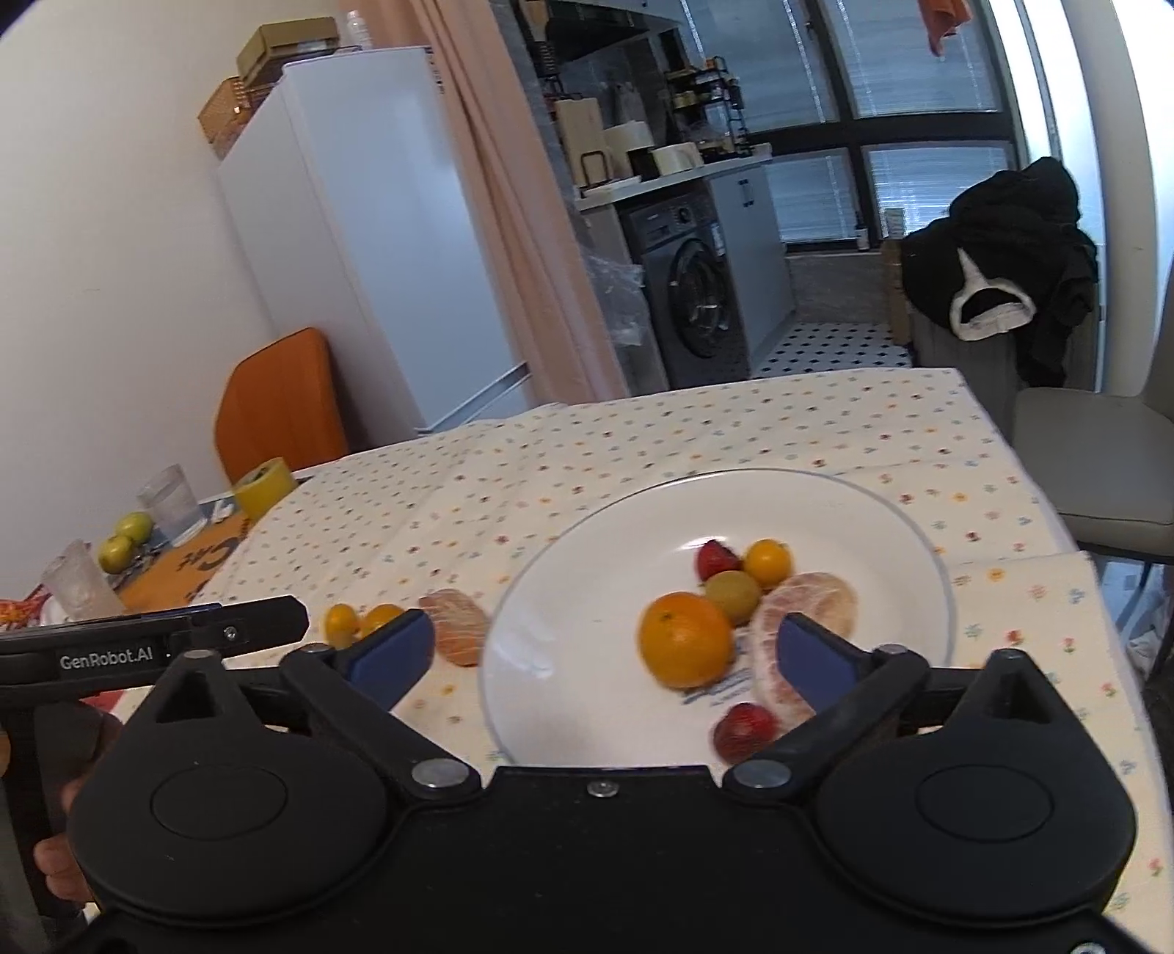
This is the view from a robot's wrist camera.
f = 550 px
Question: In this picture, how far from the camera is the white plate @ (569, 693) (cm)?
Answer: 24.1 centimeters.

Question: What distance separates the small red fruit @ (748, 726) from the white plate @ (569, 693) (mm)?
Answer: 92 millimeters.

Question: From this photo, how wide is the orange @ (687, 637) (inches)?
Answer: 1.6 inches.

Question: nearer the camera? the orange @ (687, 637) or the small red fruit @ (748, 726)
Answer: The small red fruit.

